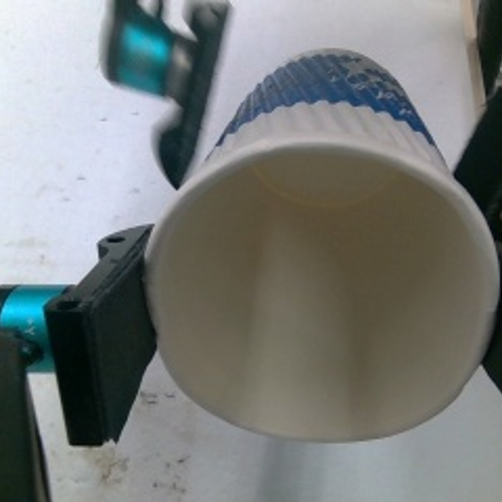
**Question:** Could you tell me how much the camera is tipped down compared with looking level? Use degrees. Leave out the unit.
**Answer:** 65

